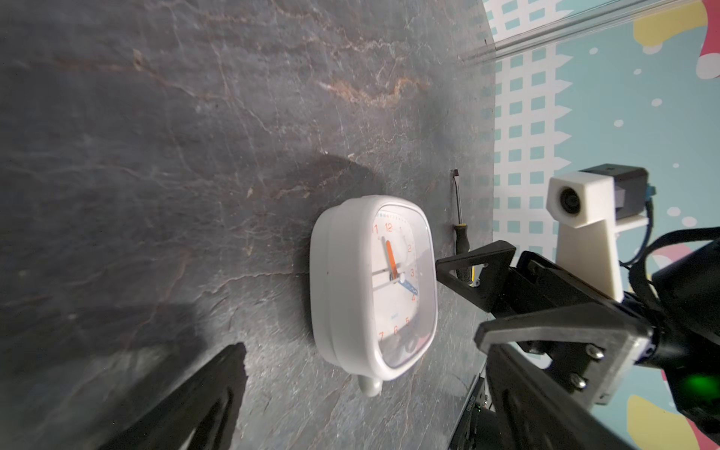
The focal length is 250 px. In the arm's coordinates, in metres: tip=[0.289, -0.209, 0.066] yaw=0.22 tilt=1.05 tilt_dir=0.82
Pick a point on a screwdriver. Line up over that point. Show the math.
Screwdriver: at (458, 218)
Where the gripper would land: (277, 330)
Offset right in the image ≈ 0.302 m
Offset up in the image ≈ 0.062 m
Image right, in the arm's axes = (cos(yaw), sin(yaw)) = (cos(0.22), sin(0.22)) = (0.976, 0.218)
Image up, in the arm's axes = (-sin(yaw), cos(yaw)) = (-0.218, 0.976)
Move = offset right × image right + offset up × image up = 0.302 × (0.976, 0.218) + 0.062 × (-0.218, 0.976) = (0.281, 0.126) m
Goal = tip + move = (0.289, -0.209) + (0.281, 0.126) = (0.570, -0.083) m
Length of the move = √(0.281² + 0.126²) = 0.308 m
Already lined up (within 0.02 m)? 0.308 ≥ 0.02, so no
